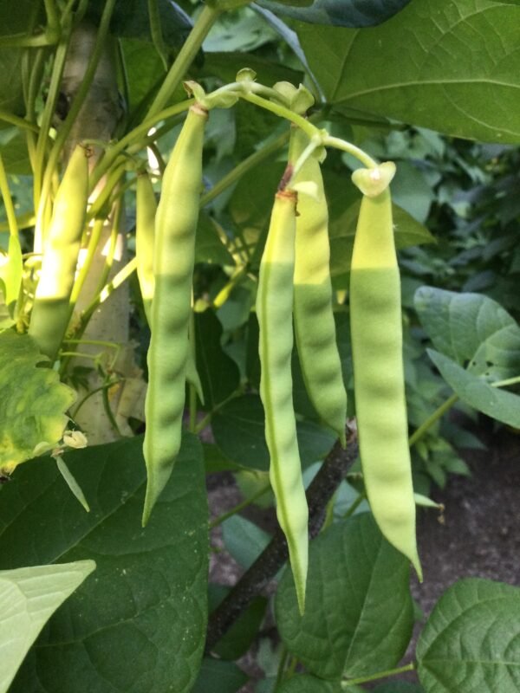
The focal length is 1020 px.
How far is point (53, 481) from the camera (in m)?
0.36
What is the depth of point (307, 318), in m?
0.31
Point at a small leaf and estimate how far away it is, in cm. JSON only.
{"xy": [348, 603], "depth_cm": 40.5}
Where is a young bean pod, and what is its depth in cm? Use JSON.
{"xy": [281, 381], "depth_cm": 30.5}
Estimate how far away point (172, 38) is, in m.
0.38
